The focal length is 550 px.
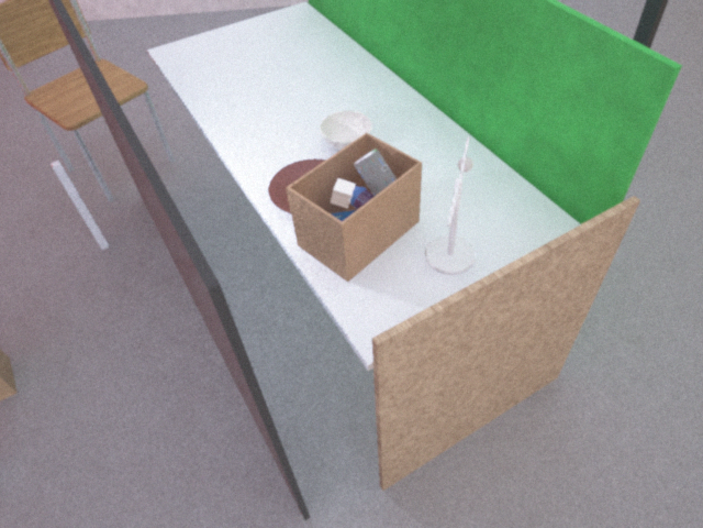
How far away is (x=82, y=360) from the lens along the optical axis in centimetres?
221.4

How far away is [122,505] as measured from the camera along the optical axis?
72.45 inches

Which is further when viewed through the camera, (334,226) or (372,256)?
(372,256)

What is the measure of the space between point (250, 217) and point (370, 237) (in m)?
1.366

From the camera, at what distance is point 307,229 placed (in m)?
1.458

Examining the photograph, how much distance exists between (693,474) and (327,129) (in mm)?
1666

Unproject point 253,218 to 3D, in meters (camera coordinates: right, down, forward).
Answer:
(-0.475, -0.220, 2.678)

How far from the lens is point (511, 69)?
1.567m

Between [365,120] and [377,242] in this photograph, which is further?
[365,120]

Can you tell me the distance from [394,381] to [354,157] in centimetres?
62.9

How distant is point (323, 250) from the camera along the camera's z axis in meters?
1.462

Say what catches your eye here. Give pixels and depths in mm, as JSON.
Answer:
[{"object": "bowl", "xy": [344, 128], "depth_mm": 1887}, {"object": "cube", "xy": [343, 193], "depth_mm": 1419}, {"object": "can", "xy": [375, 172], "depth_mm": 1423}]

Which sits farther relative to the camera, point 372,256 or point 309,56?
point 309,56

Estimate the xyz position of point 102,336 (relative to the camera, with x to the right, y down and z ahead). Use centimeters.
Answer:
(-101.8, 29.5, 228.4)

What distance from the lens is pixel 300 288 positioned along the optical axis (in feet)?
7.817

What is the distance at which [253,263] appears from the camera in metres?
2.491

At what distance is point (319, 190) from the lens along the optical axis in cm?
149.9

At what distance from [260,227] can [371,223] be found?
52.11 inches
